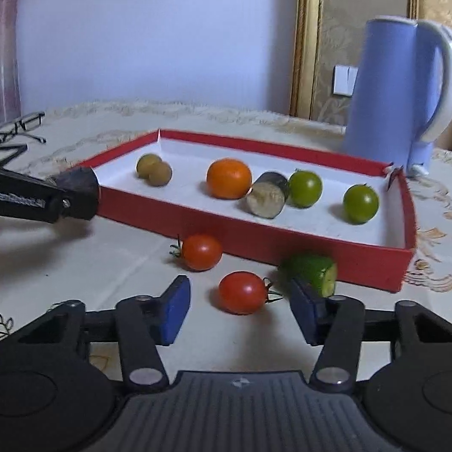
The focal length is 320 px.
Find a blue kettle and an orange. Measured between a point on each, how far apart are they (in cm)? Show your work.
Blue kettle: pixel (407, 94), depth ≈ 37.8 cm
Orange: pixel (227, 179), depth ≈ 30.2 cm
Gap in the image plane ≈ 27.7 cm
Depth gap = 37.8 - 30.2 = 7.6 cm
Distance = √(gap in the image plane² + depth gap²) = √(27.7² + 7.6²) = 28.7 cm
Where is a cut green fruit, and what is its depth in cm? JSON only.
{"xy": [318, 269], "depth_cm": 18.1}
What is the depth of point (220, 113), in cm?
71.4
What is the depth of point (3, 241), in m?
0.221
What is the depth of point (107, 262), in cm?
21.5
